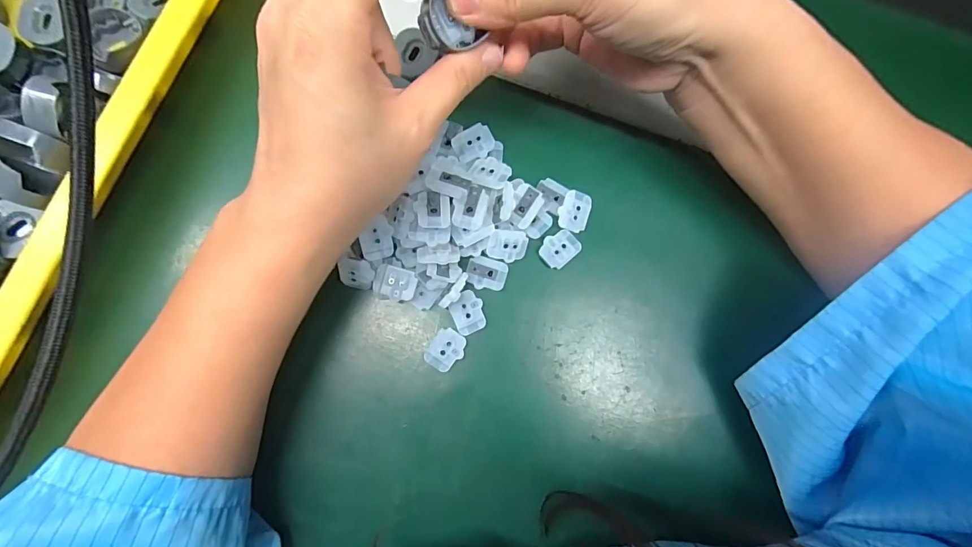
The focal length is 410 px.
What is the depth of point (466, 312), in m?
0.214
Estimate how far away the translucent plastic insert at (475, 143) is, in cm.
22.4
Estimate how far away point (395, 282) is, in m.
0.208
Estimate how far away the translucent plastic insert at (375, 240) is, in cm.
20.7
